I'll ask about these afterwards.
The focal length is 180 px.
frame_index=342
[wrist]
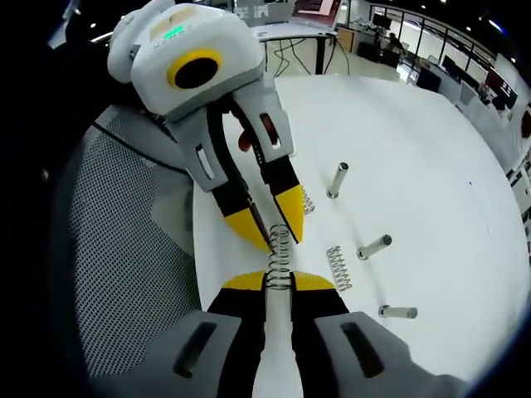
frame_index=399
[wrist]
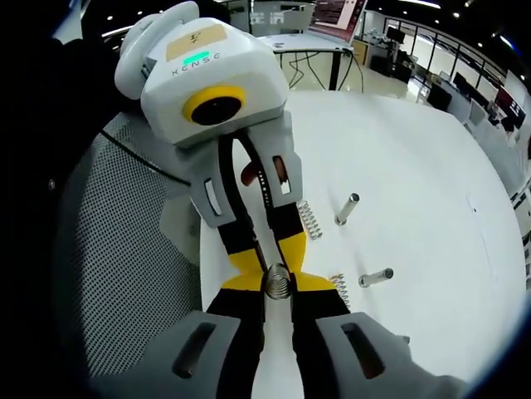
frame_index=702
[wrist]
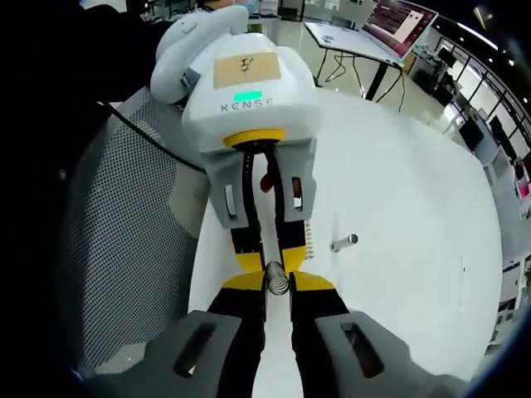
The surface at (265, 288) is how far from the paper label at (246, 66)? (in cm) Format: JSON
{"result_cm": 11.1}
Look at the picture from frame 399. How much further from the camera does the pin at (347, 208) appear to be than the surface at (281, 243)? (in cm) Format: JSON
{"result_cm": 6.7}
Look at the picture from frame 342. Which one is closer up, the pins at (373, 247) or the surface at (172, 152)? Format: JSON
{"result": "pins at (373, 247)"}
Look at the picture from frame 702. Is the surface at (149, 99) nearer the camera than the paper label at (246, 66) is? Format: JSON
{"result": false}
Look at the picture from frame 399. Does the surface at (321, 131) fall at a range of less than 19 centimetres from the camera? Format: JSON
{"result": false}
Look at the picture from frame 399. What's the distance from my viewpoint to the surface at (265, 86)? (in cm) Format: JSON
{"result_cm": 6.4}
